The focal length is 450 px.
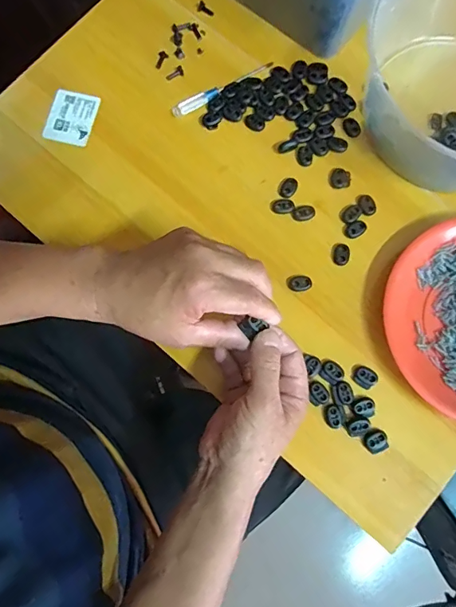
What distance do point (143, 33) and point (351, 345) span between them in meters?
0.403

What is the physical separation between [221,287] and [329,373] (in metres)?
0.168

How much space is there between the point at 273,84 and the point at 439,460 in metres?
0.412

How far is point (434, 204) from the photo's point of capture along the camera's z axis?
1.484ft

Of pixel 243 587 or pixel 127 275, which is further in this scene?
pixel 243 587

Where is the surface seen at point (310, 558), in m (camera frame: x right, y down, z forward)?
(0.178, 0.550, 0.963)

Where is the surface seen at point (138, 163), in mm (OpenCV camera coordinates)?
(-93, -144, 460)

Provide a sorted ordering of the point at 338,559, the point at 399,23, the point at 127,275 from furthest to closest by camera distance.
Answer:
the point at 338,559
the point at 399,23
the point at 127,275

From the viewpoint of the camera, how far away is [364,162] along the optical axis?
46.2 cm

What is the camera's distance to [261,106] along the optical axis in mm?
473

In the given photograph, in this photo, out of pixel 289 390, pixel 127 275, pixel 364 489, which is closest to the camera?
pixel 127 275

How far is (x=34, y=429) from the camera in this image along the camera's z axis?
0.386 metres

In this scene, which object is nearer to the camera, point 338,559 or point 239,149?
point 239,149

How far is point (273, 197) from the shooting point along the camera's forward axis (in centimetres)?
45.5

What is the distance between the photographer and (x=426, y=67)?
487 mm

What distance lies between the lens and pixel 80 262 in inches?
13.13

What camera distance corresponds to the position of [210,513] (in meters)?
0.336

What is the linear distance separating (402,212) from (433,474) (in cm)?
25.2

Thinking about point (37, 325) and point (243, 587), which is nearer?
point (37, 325)

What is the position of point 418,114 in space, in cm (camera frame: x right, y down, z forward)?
(20.3, -20.1, 47.4)

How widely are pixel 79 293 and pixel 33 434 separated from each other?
0.466 feet

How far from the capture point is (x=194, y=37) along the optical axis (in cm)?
49.5
